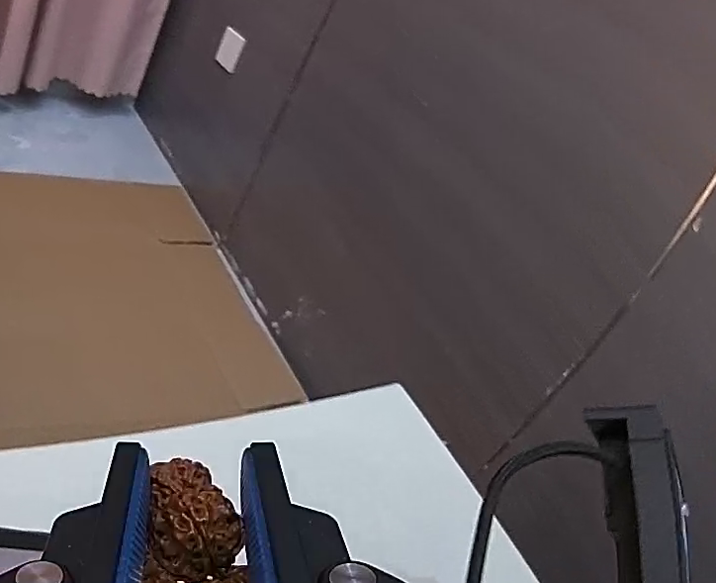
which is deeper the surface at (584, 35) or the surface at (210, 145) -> the surface at (210, 145)
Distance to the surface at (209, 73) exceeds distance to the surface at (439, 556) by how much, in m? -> 0.98 metres
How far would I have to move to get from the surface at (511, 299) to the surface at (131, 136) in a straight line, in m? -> 1.15 metres
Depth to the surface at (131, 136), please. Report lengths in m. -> 1.49 metres
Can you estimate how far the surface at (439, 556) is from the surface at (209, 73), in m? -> 1.24 metres
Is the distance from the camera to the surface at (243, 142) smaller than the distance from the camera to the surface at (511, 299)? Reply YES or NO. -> NO
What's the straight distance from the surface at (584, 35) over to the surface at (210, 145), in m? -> 0.89 metres
